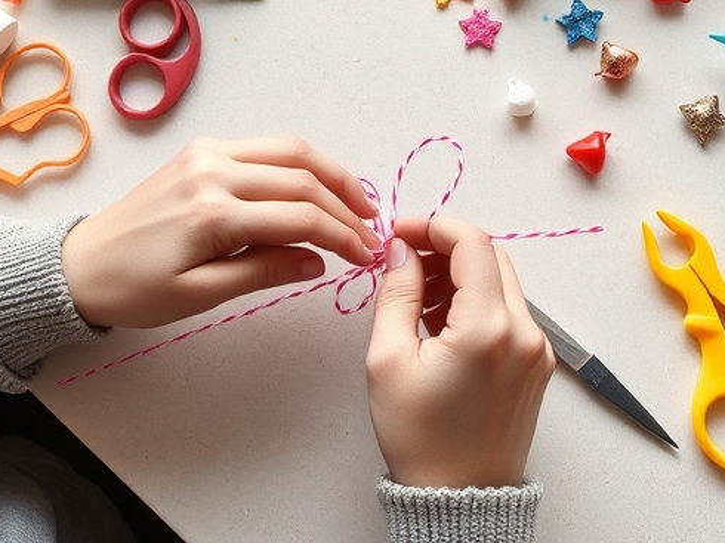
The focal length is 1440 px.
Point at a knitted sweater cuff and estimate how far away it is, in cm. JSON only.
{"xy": [22, 290], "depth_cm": 69.5}
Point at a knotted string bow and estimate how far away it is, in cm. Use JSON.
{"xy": [351, 272], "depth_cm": 73.9}
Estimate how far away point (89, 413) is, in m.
0.724
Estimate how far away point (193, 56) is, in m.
0.755
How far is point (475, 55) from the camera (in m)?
0.767
